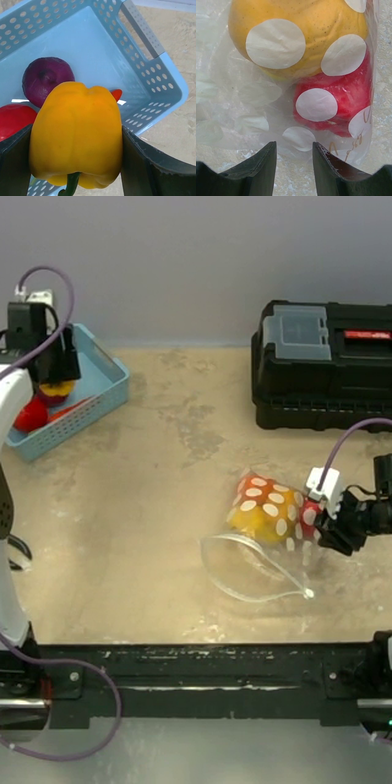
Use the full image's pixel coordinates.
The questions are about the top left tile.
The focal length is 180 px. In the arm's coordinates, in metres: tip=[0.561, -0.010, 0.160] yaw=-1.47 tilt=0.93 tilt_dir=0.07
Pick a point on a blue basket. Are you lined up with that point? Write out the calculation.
Blue basket: pixel (164, 78)
Where the gripper would land, going straight down: (77, 127)
Gap right in the image ≈ 0.113 m
Gap up in the image ≈ 0.060 m
Image right, in the arm's axes = (cos(yaw), sin(yaw)) = (cos(-1.47), sin(-1.47)) = (0.101, -0.995)
Image up, in the arm's axes = (-sin(yaw), cos(yaw)) = (0.995, 0.101)
Move = gap right · image right + gap up · image up = 0.113 · (0.101, -0.995) + 0.060 · (0.995, 0.101) = (0.071, -0.106) m
New position = tip + move = (0.561, -0.010) + (0.071, -0.106) = (0.632, -0.116) m
Distance to move = √(0.071² + (-0.106)²) = 0.128 m
Lined up (within 0.02 m)? 0.128 ≥ 0.02, so no
